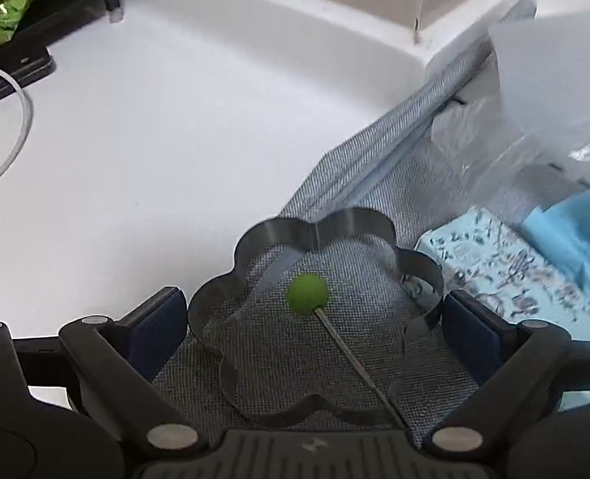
- estimated depth of the surface at (119, 375) (cm): 8.1
- the surface at (457, 247) distance to camera (cm): 18.0
- true distance the surface at (86, 312) to the surface at (457, 247) (cm): 16.7
- the surface at (467, 59) camera range (cm): 25.5
